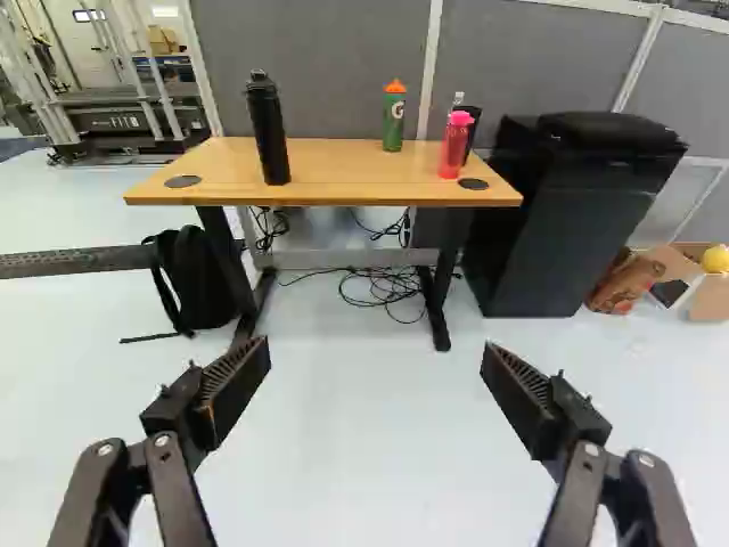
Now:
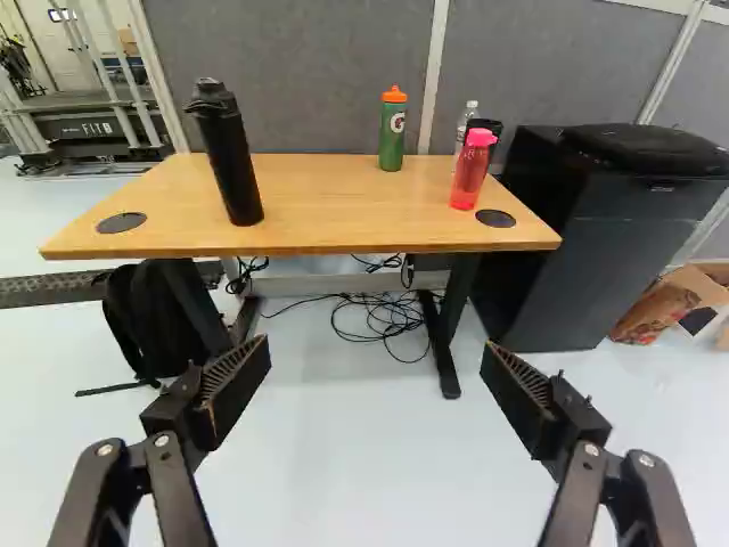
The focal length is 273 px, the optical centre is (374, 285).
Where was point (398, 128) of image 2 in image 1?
[398, 114]
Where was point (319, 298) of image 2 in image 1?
[329, 270]
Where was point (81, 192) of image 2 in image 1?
[110, 180]
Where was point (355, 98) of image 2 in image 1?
[364, 91]
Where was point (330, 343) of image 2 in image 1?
[338, 307]
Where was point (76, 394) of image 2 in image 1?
[121, 341]
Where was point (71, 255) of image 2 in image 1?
[149, 201]
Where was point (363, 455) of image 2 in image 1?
[366, 391]
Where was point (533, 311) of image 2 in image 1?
[515, 276]
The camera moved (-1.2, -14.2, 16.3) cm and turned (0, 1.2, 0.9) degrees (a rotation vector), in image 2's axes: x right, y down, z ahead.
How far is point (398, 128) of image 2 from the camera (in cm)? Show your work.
In image 1: (398, 114)
Lens distortion: small
With the camera's turn undone = (398, 114) rotated by (0, -1.2, -0.9) degrees = (390, 114)
Parallax in y = 114 - 128 = -14 px
Pixels from centre = 114 - 285 = -171 px
Depth = (focal length * move down - pixels from centre * move ahead) / parallax = (273 * (-14.2) - (-171) * 16.3) / (-14) = (-3876.6 - (-2787.3)) / (-14) = -1089.3 / (-14) = 77.8 cm
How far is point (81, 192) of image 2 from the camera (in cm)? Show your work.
In image 1: (110, 180)
Lens distortion: too large to triangulate
Depth: about 228.0 cm
